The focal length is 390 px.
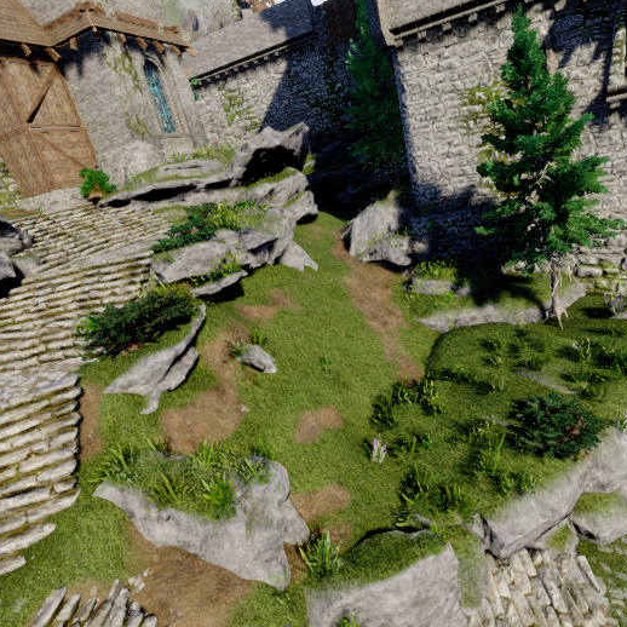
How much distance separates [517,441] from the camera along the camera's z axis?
1074 cm

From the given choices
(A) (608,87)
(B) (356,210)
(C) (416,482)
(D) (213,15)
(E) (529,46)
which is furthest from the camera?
(D) (213,15)

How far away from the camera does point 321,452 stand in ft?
34.0

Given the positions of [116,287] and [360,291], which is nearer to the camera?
[116,287]

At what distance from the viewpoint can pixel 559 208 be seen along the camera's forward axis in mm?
12650

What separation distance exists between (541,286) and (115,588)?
674 inches

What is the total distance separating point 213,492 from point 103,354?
5.04 meters

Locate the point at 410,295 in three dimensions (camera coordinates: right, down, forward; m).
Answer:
(4.45, -0.85, 17.53)

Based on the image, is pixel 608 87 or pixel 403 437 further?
pixel 608 87

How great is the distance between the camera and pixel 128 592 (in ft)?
23.2

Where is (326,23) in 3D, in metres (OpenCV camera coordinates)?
(0.97, -22.12, 28.03)

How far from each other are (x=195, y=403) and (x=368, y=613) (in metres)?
5.73

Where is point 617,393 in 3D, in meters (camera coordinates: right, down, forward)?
(8.77, 2.28, 11.14)

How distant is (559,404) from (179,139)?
2267 cm

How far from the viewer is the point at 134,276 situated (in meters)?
12.0

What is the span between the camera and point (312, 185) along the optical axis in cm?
3014

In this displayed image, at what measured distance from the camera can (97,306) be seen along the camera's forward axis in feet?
38.2

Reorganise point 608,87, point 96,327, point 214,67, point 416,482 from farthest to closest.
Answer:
point 214,67 > point 608,87 > point 416,482 > point 96,327

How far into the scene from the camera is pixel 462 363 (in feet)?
46.5

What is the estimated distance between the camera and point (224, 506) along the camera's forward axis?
7830 millimetres

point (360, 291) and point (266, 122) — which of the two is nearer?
point (360, 291)

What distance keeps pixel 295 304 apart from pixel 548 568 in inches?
418

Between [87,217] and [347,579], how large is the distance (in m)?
17.4
